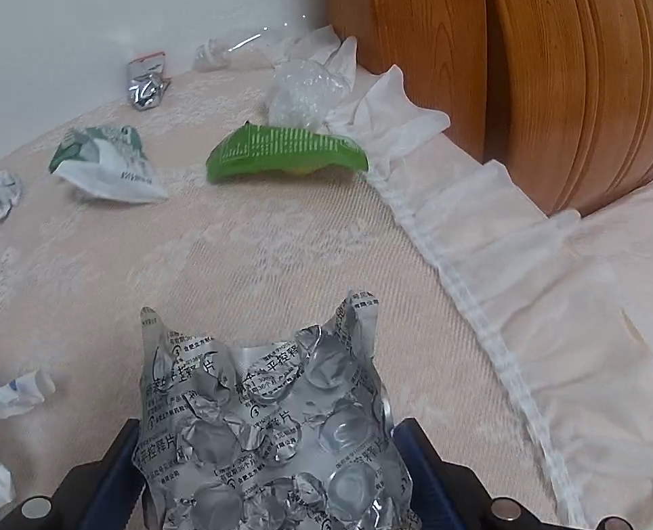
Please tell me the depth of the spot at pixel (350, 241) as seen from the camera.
Roughly 0.240 m
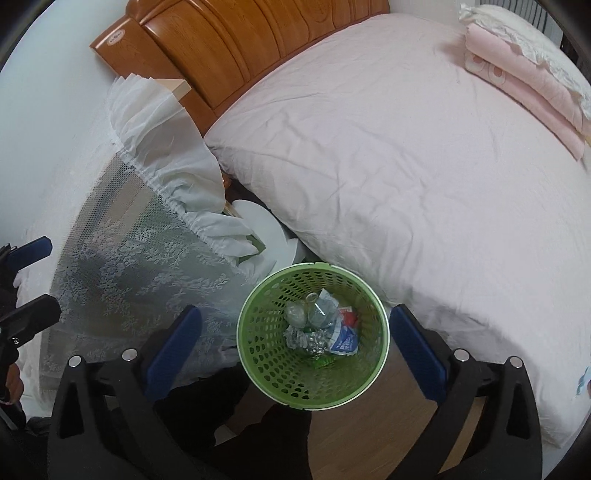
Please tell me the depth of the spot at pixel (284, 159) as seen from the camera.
Roughly 0.508 m
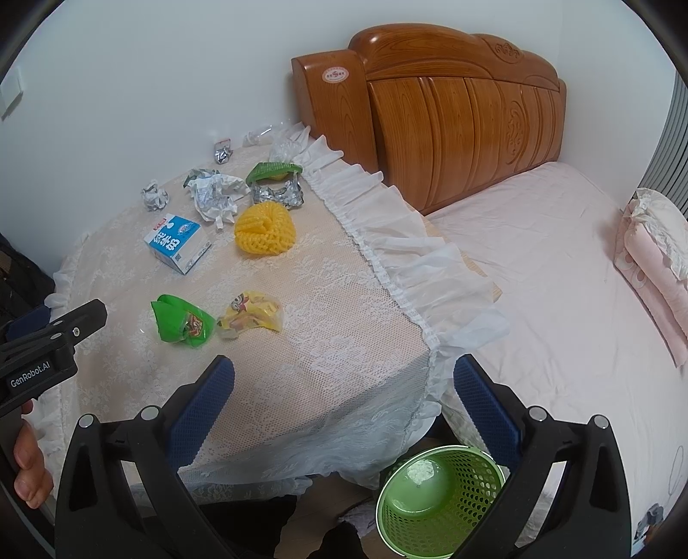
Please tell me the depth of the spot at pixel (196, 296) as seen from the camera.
Roughly 0.299 m
